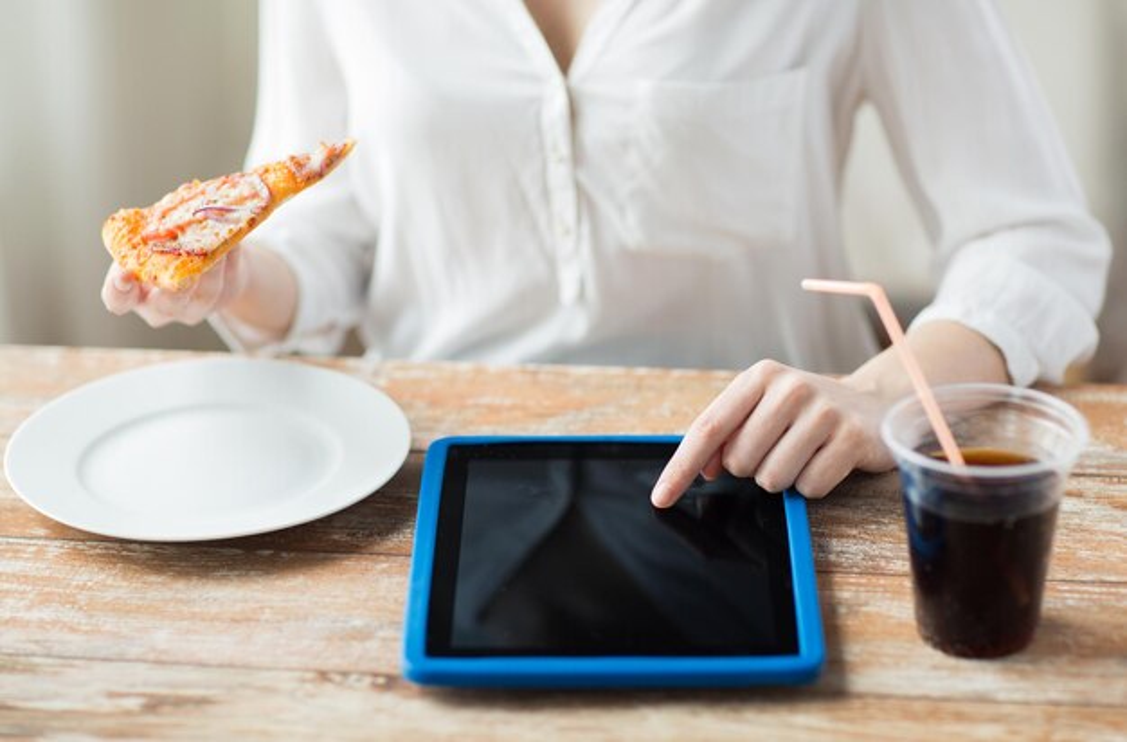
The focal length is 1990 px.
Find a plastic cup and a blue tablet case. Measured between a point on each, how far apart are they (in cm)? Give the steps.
Plastic cup: at (982, 510), depth ≈ 90.6 cm
Blue tablet case: at (613, 663), depth ≈ 93.3 cm
Difference in the image plane ≈ 18.2 cm
Depth difference = 93.3 − 90.6 = 2.7 cm
Distance = √(difference in the image plane² + depth difference²) = √(18.2² + 2.7²) = 18.4 cm
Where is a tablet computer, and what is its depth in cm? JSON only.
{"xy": [602, 573], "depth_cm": 100.2}
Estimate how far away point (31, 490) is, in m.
1.093
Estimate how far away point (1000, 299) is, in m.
1.225
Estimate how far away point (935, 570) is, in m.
0.933
